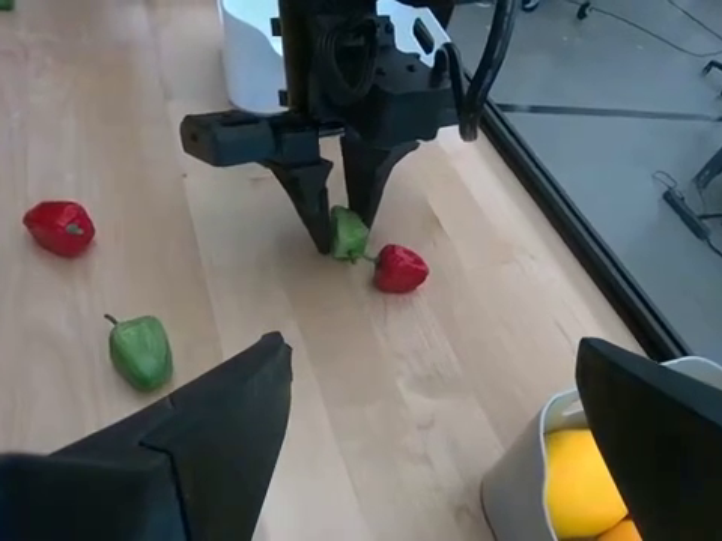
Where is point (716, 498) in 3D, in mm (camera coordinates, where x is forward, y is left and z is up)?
(64, -50, -32)

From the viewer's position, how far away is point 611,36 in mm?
3202

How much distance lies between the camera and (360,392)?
284 mm

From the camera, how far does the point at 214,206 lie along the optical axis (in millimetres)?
349

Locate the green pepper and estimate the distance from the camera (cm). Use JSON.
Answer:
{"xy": [348, 233], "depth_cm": 33.6}

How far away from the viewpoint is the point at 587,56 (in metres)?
2.853

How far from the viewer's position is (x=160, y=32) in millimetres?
474

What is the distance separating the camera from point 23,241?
0.298 meters

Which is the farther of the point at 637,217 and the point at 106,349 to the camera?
the point at 637,217

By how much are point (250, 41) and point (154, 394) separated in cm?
26.7

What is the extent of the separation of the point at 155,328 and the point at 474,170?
1.032 ft

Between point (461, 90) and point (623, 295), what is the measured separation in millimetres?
222

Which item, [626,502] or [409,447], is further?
[409,447]

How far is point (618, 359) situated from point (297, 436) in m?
0.200

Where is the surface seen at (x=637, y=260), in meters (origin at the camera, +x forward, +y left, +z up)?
(1.746, -1.026, 0.036)

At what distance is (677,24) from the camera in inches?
140.04

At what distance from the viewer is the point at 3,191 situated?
1.037 ft

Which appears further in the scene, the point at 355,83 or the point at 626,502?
the point at 355,83
